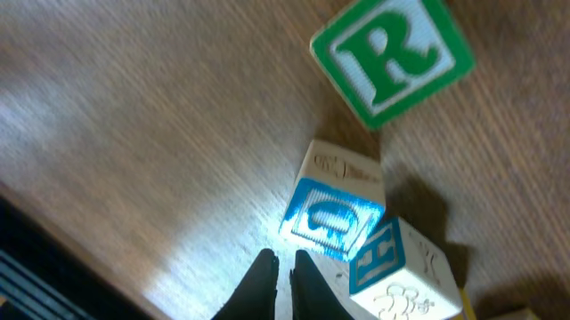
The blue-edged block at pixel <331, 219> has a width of 29 mm.
